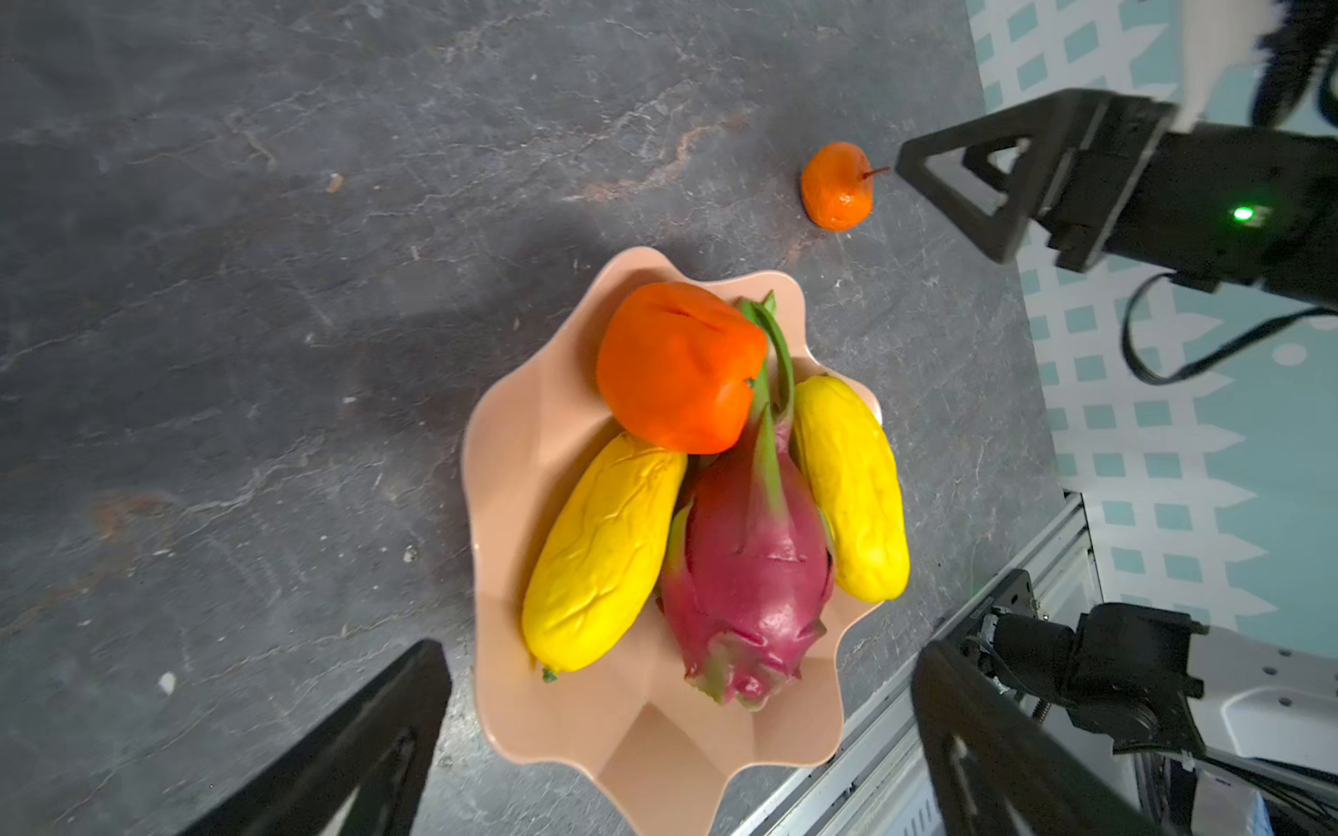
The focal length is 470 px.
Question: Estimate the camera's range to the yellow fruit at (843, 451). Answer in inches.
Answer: approx. 9.9 in

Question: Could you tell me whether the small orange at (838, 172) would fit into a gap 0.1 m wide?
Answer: yes

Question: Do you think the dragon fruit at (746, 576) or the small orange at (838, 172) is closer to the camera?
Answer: the dragon fruit

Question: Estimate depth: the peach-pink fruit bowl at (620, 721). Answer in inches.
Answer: approx. 8.4 in

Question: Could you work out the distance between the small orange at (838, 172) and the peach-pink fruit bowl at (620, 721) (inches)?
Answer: approx. 14.2 in

